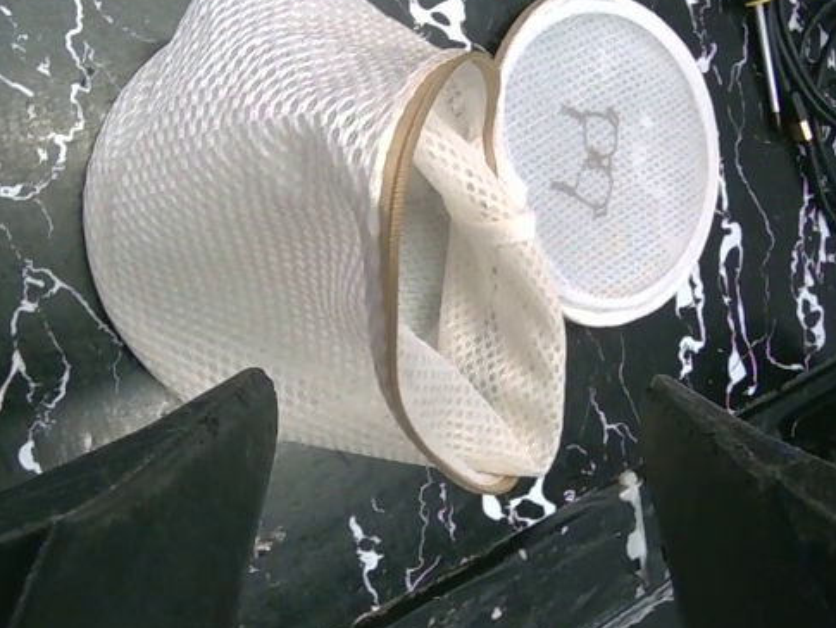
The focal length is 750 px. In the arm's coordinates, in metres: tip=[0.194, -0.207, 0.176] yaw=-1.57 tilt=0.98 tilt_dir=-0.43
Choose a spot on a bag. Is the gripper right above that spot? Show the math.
Bag: at (311, 230)
Spot straight below the gripper: (301, 352)
Offset right in the picture ≈ -0.008 m
Offset up in the picture ≈ 0.034 m
Picture right, in the arm's axes = (cos(yaw), sin(yaw)) = (cos(-1.57), sin(-1.57)) = (0.001, -1.000)
Picture up, in the arm's axes = (-sin(yaw), cos(yaw)) = (1.000, 0.001)
Move = offset right × picture right + offset up × picture up = -0.008 × (0.001, -1.000) + 0.034 × (1.000, 0.001) = (0.034, 0.008) m
New position = tip + move = (0.194, -0.207) + (0.034, 0.008) = (0.228, -0.199) m
Distance to move = √(0.034² + 0.008²) = 0.035 m
Lined up (within 0.02 m)? 0.035 ≥ 0.02, so no
